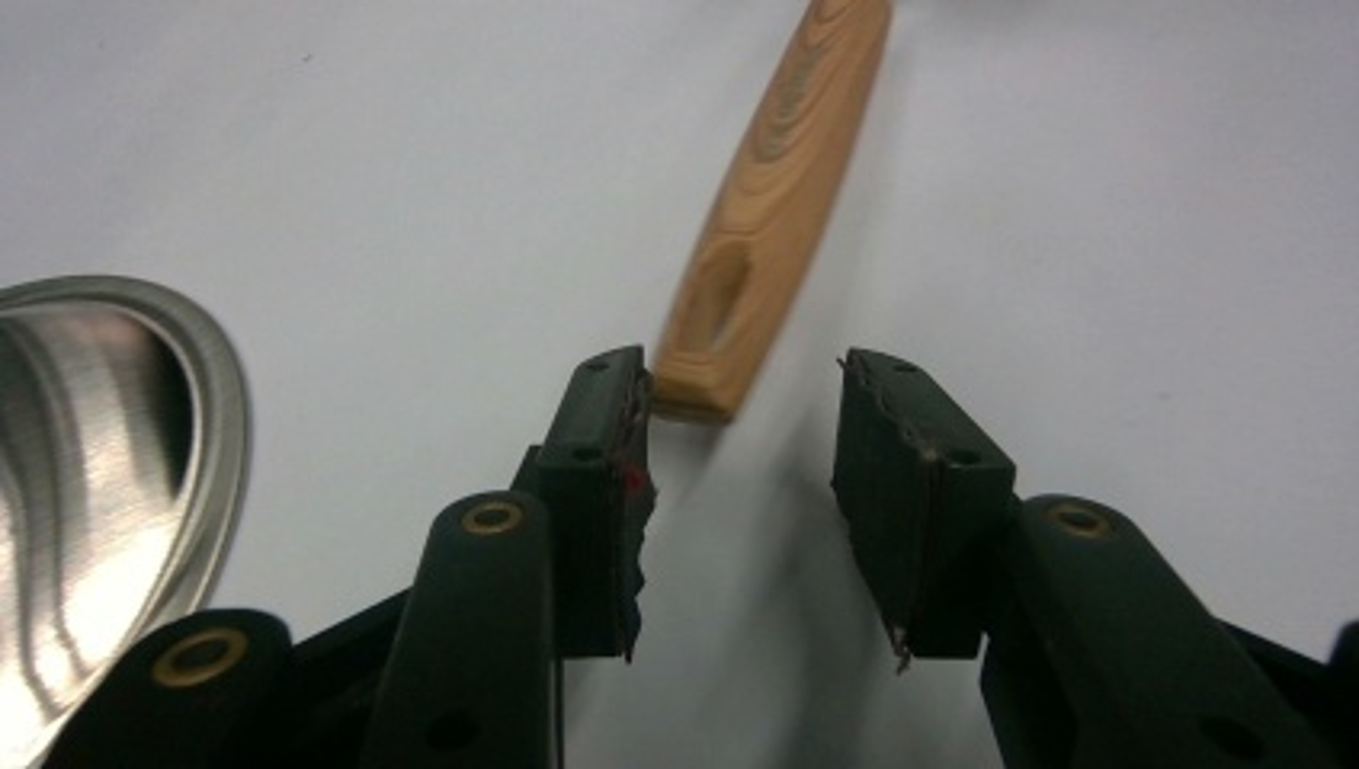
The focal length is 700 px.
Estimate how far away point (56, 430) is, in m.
0.138
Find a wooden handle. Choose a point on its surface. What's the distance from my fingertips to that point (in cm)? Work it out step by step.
Where the fingertips would meet: at (742, 425), depth: about 11.2 cm
Wooden handle: at (770, 209), depth: about 11.9 cm
Ahead = object depth - fingertip depth = 11.9 - 11.2 = 0.7 cm
Right of the fingertips: about 0.6 cm
Down from the fingertips: about -3.6 cm
Straight-line distance = sqrt(ahead^2 + right^2 + down^2) = sqrt(0.7^2 + 0.6^2 + (-3.6)^2) = 3.7 cm
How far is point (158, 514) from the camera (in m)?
0.126
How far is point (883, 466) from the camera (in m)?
0.080
